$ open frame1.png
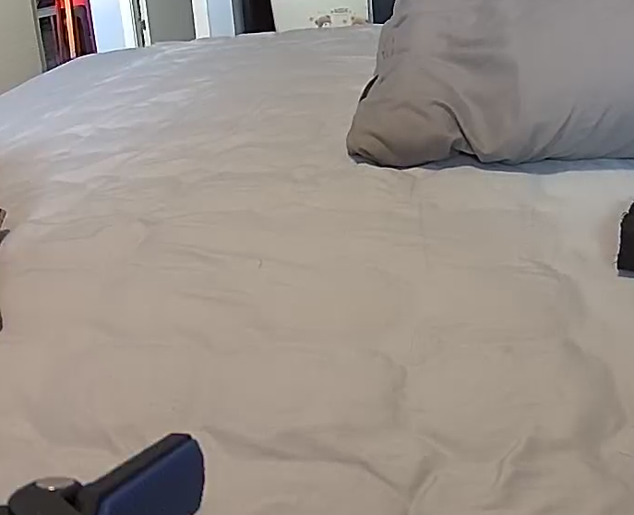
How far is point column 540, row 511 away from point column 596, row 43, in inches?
23.5 inches.
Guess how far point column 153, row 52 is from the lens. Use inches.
65.0 inches.
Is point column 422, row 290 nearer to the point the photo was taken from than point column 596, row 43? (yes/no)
Yes.
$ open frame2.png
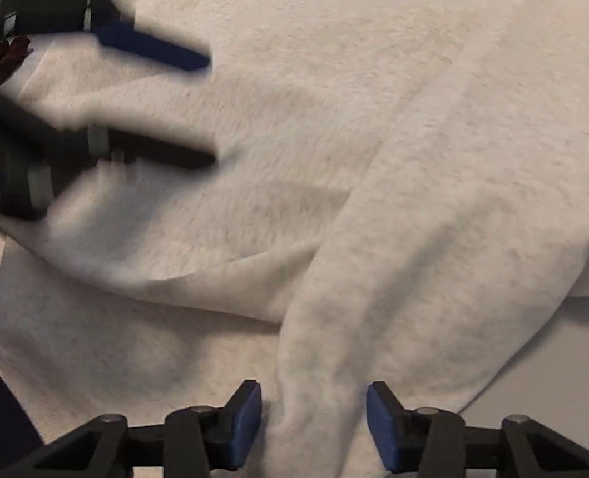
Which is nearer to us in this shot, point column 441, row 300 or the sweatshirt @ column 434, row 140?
Point column 441, row 300.
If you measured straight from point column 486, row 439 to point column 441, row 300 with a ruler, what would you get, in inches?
2.3 inches.
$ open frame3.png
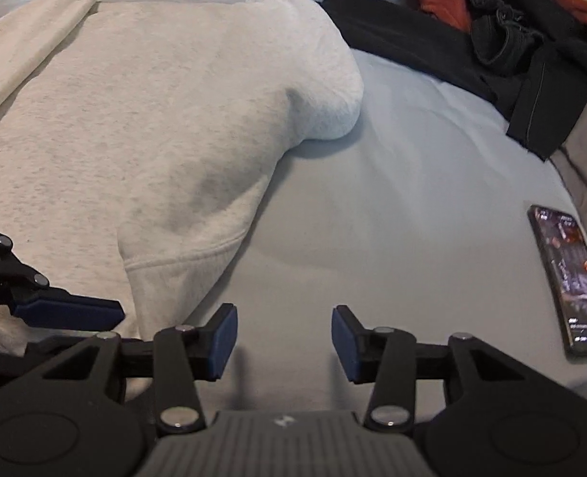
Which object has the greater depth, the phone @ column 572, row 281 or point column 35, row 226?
The phone @ column 572, row 281.
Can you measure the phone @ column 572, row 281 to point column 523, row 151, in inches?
8.0 inches.
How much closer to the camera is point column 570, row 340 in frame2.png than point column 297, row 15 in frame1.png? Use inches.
101.6 inches.
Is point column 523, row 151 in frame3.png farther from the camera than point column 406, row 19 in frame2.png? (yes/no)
Yes.
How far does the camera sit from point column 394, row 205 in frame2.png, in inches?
5.2 inches.
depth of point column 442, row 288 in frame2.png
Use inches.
5.1 inches.
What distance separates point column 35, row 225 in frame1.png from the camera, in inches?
29.2 inches.
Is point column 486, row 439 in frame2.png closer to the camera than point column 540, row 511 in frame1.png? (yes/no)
Yes.
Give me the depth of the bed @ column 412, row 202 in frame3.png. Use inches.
11.1 inches.
